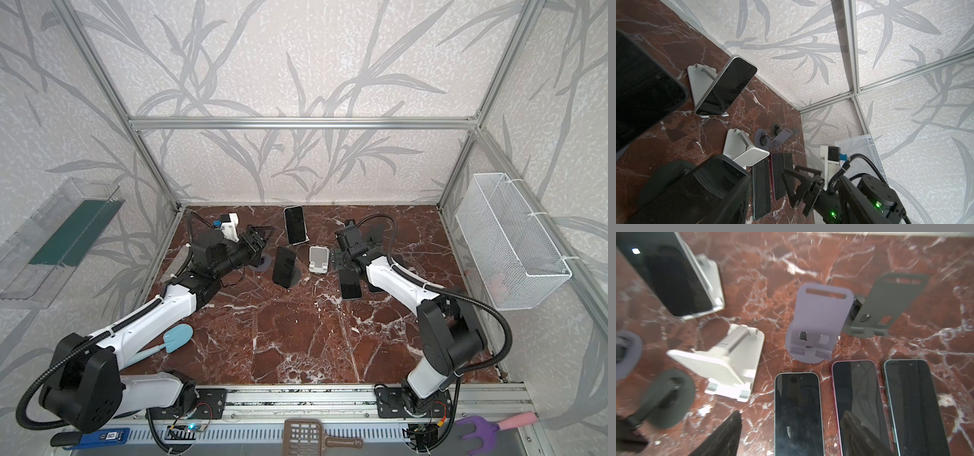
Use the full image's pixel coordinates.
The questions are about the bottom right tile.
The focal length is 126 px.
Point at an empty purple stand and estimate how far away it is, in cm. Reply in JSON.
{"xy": [817, 323], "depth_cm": 15.1}
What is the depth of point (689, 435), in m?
0.194
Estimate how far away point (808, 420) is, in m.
0.191
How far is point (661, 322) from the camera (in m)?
0.243
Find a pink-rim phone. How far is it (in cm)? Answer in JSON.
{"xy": [858, 396], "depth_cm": 19.6}
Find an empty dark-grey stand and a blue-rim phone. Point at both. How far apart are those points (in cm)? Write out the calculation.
Empty dark-grey stand: pixel (887, 303), depth ~ 16.4 cm
Blue-rim phone: pixel (798, 418), depth ~ 19.2 cm
Difference across the image ~ 19.2 cm
Depth difference = 19.2 - 16.4 = 2.8 cm
Straight-line distance = sqrt(difference across the image**2 + depth difference**2) = sqrt(19.2**2 + 2.8**2) = 19.4 cm
